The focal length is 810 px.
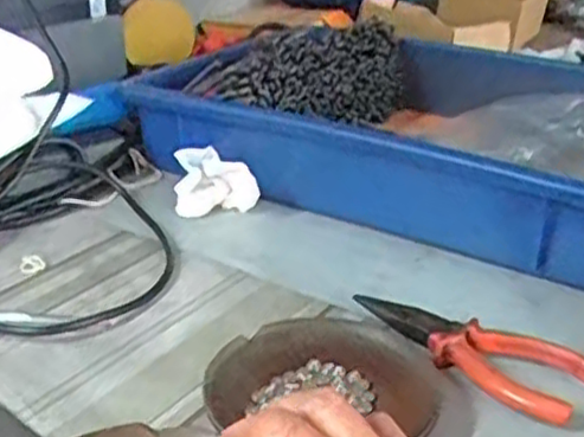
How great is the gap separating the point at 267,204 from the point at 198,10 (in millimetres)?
404

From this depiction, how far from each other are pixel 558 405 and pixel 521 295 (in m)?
0.13

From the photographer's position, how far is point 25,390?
42.1cm

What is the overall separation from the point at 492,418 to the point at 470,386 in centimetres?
2.5

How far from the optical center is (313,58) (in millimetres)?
686

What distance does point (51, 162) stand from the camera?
0.64 metres

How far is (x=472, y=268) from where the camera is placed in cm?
53.9

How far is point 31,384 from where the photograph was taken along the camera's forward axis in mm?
426

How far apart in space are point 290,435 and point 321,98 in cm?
44.9

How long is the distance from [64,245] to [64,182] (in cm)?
8.4

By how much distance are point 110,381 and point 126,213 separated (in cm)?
20.6

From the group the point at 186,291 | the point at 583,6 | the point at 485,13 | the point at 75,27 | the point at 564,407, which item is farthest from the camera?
the point at 583,6

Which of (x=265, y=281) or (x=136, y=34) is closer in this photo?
(x=265, y=281)

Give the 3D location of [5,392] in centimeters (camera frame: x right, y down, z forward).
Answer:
(-14.7, 8.9, 41.8)

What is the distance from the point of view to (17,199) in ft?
2.02

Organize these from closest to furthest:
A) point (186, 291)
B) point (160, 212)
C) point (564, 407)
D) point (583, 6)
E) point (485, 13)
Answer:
point (564, 407)
point (186, 291)
point (160, 212)
point (485, 13)
point (583, 6)

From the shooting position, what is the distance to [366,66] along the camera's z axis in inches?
29.57

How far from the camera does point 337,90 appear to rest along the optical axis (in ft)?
2.35

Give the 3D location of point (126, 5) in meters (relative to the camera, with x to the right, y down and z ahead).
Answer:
(-0.159, -0.204, 0.790)

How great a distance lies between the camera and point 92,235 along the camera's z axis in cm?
58.2

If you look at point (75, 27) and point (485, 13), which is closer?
point (75, 27)

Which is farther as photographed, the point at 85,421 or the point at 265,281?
the point at 265,281

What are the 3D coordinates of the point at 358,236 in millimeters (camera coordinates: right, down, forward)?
(48, 13, 591)
